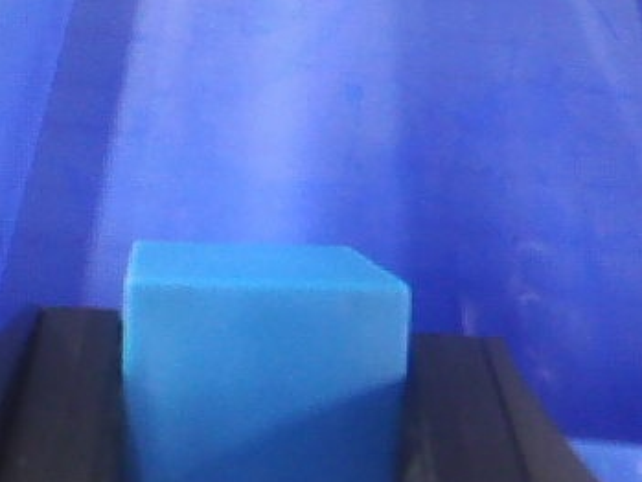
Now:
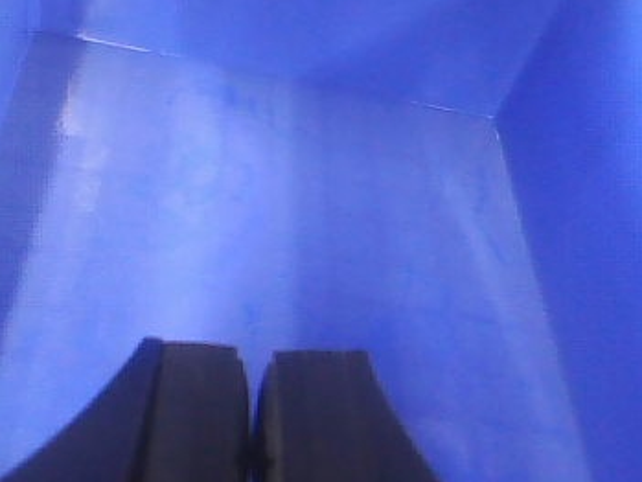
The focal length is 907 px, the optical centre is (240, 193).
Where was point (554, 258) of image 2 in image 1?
out of view
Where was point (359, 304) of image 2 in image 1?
[463, 79]
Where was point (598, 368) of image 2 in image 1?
out of view
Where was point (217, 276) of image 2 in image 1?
[318, 58]
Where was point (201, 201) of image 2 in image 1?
out of view
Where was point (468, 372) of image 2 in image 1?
[576, 140]
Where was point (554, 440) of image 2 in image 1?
out of view
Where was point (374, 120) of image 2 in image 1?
out of view
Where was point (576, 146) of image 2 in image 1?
out of view
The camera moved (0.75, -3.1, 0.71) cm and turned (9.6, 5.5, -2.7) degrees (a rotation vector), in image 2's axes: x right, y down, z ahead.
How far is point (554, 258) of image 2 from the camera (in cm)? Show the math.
In image 1: out of view, so can't triangulate
Estimated depth ≈ 48.3 cm
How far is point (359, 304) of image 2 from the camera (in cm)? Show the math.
In image 1: (463, 79)
Lens distortion: small
Without the rotation = (463, 79) rotated by (-9.6, -5.5, 2.7) degrees = (373, 241)
Shift in y = 241 - 304 = -63 px
Pixels from centre = 241 - 193 = 48 px
Depth = (focal length × move down - pixels from centre × move ahead) / shift = (907 × (-3.1) - 48 × 0.71) / (-63) = (-2811.7 - 34.08) / (-63) = -2845.78 / (-63) = 45.2 cm
